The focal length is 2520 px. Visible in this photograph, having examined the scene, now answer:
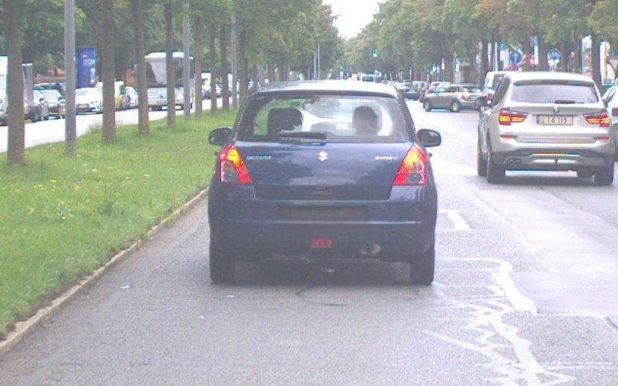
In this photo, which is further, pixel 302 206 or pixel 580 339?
pixel 302 206

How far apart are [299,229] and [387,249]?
0.63 m

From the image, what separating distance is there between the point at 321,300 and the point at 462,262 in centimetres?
355

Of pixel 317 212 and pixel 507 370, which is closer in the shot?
pixel 507 370

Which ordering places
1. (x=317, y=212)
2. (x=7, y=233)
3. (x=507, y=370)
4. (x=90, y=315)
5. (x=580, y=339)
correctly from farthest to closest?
(x=7, y=233)
(x=317, y=212)
(x=90, y=315)
(x=580, y=339)
(x=507, y=370)

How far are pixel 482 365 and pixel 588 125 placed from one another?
22518mm

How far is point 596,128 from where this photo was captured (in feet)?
117

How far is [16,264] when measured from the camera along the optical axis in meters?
17.7

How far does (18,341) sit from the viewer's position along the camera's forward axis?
13853 mm

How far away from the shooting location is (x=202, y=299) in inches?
692

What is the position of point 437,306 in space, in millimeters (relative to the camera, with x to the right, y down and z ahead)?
(870, 766, 17155)

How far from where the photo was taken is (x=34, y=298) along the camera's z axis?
15454 millimetres

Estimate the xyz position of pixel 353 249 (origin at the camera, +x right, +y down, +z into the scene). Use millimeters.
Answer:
(313, 388, 17505)

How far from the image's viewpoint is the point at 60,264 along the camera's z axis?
17.4m

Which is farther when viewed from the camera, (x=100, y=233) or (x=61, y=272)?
(x=100, y=233)

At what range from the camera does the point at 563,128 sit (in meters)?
35.8

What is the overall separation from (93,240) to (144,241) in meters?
1.23

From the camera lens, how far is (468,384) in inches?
503

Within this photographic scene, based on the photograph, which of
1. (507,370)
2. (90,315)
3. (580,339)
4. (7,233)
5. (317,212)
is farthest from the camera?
(7,233)

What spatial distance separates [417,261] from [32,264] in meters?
2.79

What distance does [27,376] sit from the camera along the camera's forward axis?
1300 centimetres

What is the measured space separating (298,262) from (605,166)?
59.8 ft

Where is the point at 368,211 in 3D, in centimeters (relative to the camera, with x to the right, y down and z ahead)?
(41, 13, 1746)
